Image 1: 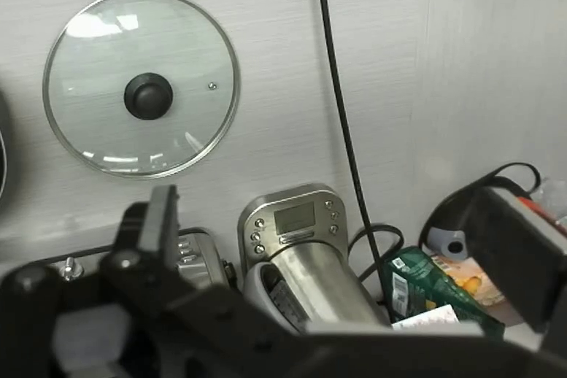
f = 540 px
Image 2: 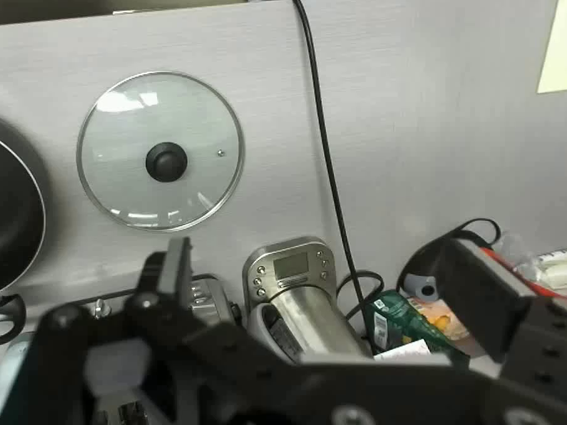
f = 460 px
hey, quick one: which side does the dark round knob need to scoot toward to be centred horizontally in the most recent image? right
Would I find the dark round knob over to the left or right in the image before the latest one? left
